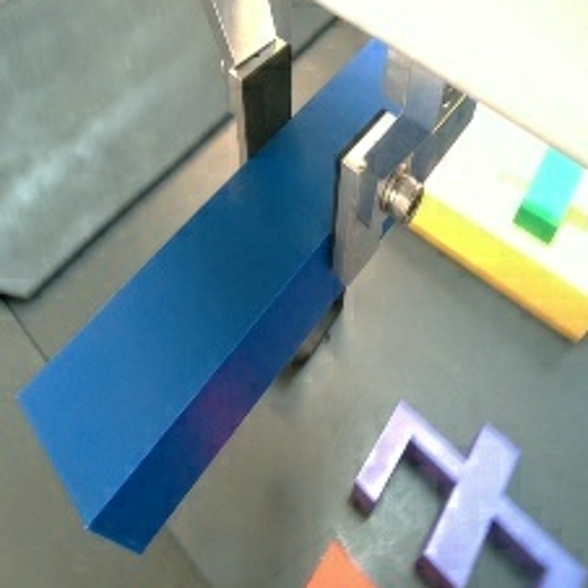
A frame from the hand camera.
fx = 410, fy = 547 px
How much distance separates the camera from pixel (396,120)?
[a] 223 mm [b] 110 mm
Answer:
[b]
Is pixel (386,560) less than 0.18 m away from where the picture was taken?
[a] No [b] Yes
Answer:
[a]
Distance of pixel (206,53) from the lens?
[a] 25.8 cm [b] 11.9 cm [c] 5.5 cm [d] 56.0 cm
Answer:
[d]
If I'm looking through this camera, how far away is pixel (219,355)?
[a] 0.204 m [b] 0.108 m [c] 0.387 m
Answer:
[b]
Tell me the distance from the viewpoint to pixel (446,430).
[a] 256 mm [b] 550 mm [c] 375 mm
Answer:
[c]
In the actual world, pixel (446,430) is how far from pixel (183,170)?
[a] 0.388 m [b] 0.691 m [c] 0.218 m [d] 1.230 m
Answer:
[a]
